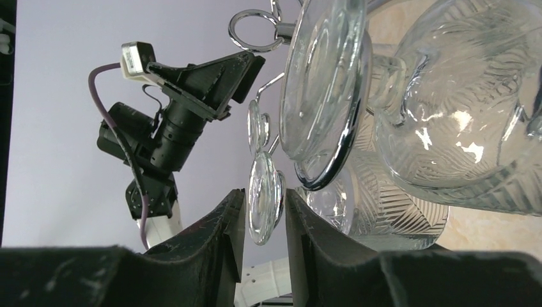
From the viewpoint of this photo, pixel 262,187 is 0.166 m away.
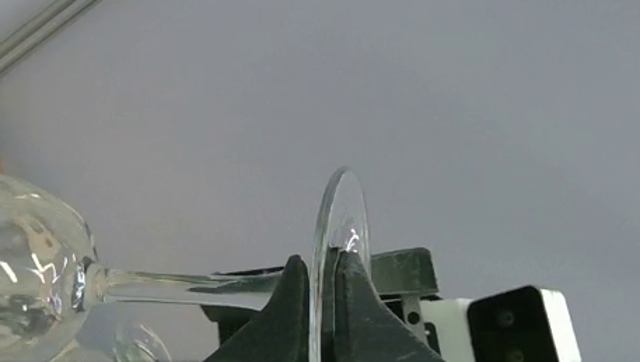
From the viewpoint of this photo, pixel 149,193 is 0.946 m away.
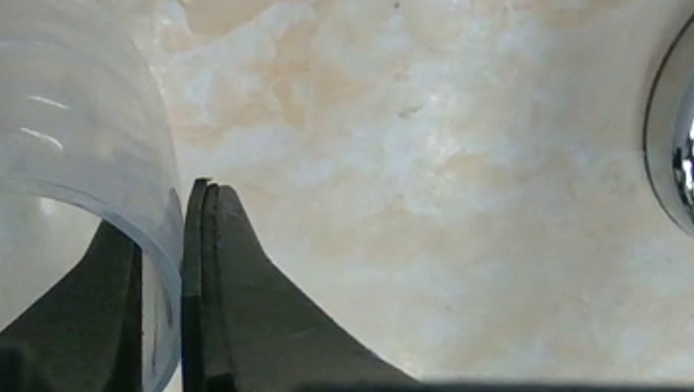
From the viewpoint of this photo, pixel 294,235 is 0.366 m away.
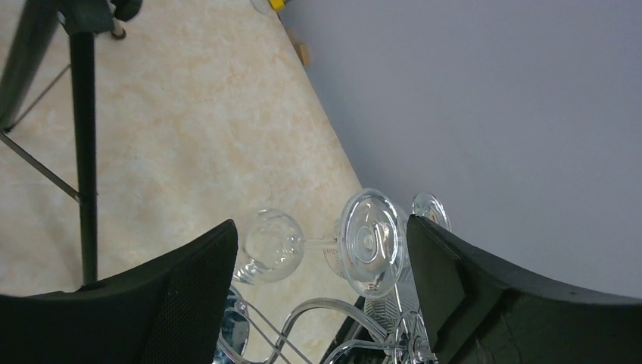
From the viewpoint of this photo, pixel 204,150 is 0.522 m away.
